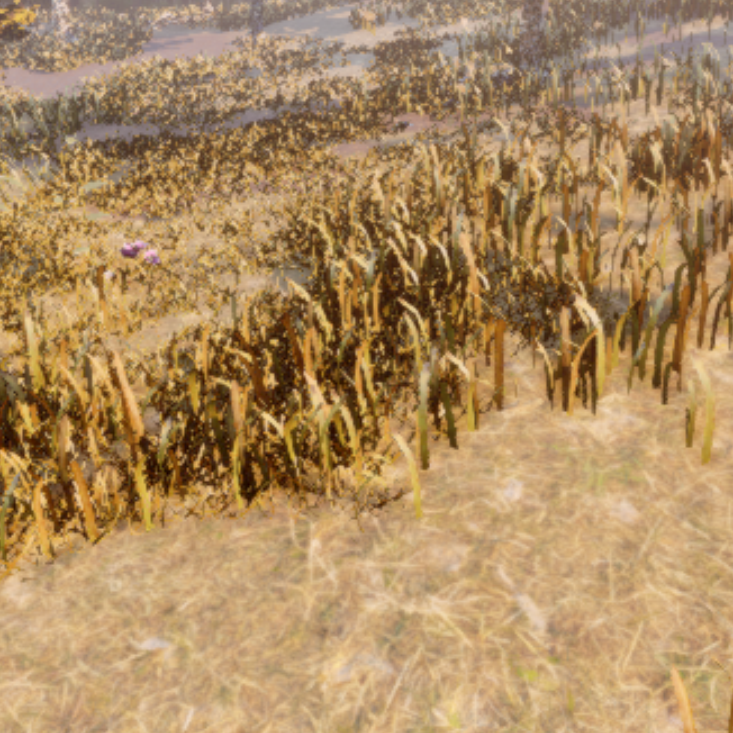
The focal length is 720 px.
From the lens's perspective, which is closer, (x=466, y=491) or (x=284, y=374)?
(x=466, y=491)

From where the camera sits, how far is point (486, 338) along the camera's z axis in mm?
8257

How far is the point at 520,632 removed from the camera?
533cm

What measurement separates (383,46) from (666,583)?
104 ft

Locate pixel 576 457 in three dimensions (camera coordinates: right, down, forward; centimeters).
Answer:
(190, 83, 696)

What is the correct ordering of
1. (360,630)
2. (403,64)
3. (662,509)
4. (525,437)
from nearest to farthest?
(360,630) → (662,509) → (525,437) → (403,64)

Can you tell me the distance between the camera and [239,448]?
21.5 feet

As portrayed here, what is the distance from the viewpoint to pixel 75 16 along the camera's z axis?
57.4 m

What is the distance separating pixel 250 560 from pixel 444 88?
17614mm

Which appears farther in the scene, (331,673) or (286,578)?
(286,578)

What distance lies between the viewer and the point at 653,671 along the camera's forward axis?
198 inches

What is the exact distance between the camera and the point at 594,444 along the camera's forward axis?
23.3ft

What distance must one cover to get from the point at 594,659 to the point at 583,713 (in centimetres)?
43

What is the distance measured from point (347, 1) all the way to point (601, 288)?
49050 millimetres

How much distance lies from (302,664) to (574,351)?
159 inches

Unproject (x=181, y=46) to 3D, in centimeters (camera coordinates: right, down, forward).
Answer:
(-1178, -2016, 4339)

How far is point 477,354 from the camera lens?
28.7ft

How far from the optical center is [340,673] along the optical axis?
5.11 metres

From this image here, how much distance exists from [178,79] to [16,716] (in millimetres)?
30989

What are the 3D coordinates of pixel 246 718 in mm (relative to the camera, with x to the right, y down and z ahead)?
(-827, 2340, 4836)

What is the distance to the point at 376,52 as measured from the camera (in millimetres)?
30573

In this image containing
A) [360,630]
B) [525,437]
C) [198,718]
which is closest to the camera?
[198,718]

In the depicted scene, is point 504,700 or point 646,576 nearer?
point 504,700
